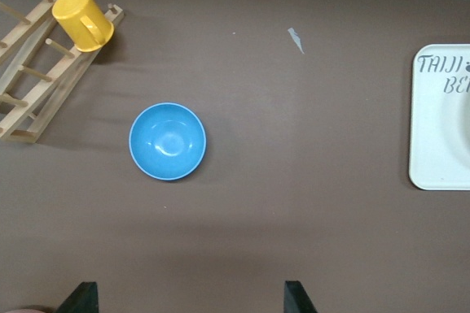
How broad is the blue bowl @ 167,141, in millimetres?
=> My estimate is 139 mm.
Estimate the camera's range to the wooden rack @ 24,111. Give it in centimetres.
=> About 53.7 cm from the camera.
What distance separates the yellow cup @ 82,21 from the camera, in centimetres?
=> 48.5 cm from the camera.
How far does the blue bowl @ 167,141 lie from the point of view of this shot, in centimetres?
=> Somewhere near 58.8 cm.
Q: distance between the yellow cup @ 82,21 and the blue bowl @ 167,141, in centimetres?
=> Somewhere around 23.6 cm.
